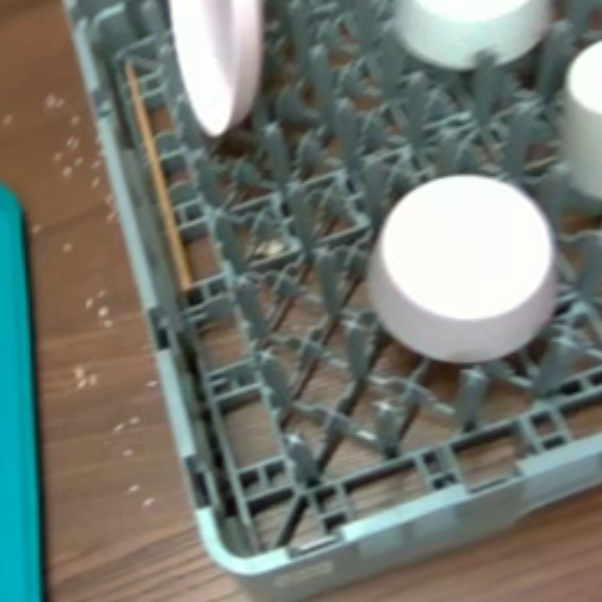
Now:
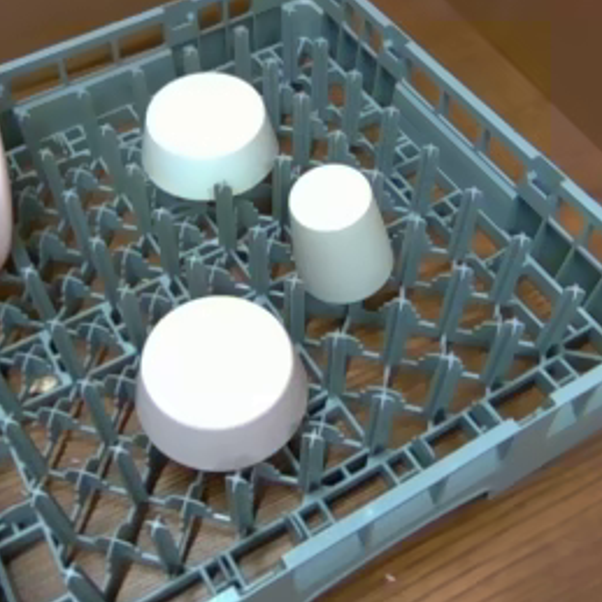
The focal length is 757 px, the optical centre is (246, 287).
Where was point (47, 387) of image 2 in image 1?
[274, 250]
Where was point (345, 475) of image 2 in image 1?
[584, 386]
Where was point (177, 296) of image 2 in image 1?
[418, 171]
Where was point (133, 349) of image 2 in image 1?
[366, 222]
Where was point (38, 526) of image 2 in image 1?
[257, 386]
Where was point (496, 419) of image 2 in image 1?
out of view
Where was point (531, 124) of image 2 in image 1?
out of view
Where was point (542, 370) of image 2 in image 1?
out of view
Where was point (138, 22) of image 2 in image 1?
out of view
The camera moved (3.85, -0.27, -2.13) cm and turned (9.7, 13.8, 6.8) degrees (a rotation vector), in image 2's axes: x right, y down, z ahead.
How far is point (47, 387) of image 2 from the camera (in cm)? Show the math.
In image 1: (274, 250)
Lens distortion: small
Corrected for the turn = (274, 250) rotated by (-9.7, -13.8, -6.8) degrees = (92, 387)
Shift in x = 92 − 47 = 45 px
Pixels from centre = 92 − 246 = -154 px
Depth = (focal length × move right − pixels from centre × move ahead) ÷ shift = (757 × 3.85 − (-154) × (-2.13)) ÷ 45 = (2914.45 − 328.02) ÷ 45 = 2586.43 ÷ 45 = 57.5 cm
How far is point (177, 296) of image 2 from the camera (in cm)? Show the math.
In image 1: (418, 171)
Lens distortion: small
Corrected for the turn = (418, 171) rotated by (-9.7, -13.8, -6.8) degrees = (225, 293)
Shift in x = 225 − 177 = 48 px
Pixels from centre = 225 − 246 = -21 px
Depth = (focal length × move right − pixels from centre × move ahead) ÷ shift = (757 × 3.85 − (-21) × (-2.13)) ÷ 48 = (2914.45 − 44.73) ÷ 48 = 2869.72 ÷ 48 = 59.8 cm
